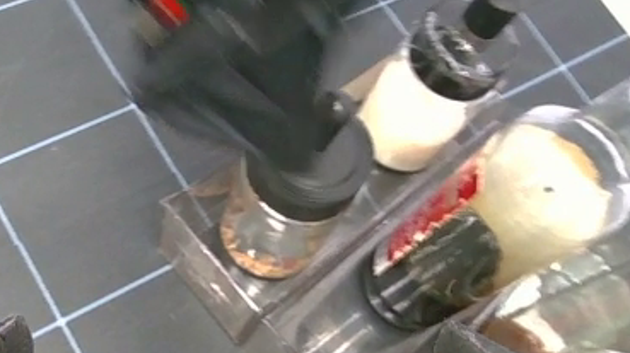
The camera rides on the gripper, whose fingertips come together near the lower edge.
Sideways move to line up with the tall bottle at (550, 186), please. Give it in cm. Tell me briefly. Roughly 13.0 cm to the right.
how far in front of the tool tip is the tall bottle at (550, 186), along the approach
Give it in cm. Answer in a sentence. The tall bottle at (550, 186) is 11.9 cm ahead.
